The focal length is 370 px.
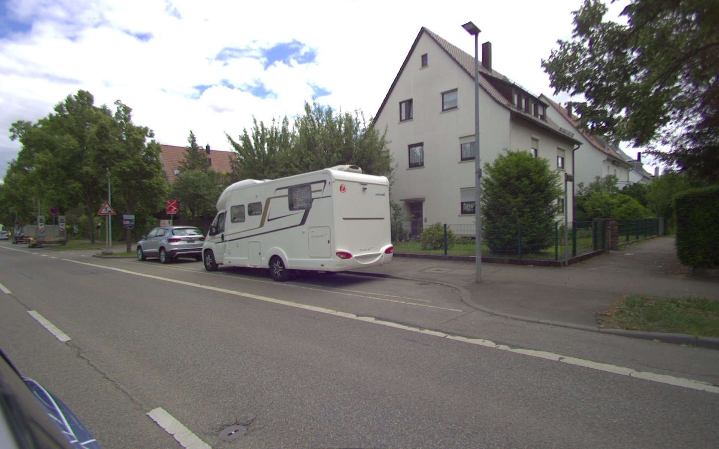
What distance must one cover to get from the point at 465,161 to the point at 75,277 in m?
17.4

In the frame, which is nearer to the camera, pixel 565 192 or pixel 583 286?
pixel 583 286

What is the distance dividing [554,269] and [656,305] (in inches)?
166

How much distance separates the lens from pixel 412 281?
32.1 feet

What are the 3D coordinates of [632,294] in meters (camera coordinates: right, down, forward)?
(4.97, 1.24, 6.67)

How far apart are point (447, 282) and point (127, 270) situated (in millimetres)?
11774

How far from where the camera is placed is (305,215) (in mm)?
9405

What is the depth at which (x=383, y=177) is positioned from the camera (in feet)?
34.1

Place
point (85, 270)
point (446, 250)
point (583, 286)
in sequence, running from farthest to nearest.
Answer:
point (85, 270), point (446, 250), point (583, 286)

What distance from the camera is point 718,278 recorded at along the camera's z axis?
26.6 ft

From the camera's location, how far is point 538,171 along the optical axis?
1214 centimetres

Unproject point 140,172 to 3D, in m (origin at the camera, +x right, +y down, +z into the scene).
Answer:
(-11.75, -2.71, 20.54)

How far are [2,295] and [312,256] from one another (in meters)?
7.32

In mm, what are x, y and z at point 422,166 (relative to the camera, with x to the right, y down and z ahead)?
(3997, -3247, 21907)

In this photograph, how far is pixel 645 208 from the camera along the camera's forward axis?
90.3ft

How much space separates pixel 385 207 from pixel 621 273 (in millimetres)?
5974

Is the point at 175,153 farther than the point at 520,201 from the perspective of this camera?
Yes

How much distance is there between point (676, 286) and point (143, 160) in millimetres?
22804

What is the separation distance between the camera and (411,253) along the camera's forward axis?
13.8 metres

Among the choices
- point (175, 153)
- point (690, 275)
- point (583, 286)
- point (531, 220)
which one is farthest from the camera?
point (175, 153)

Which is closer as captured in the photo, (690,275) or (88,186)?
(690,275)

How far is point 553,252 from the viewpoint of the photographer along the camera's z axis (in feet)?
41.0

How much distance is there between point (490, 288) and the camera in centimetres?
820
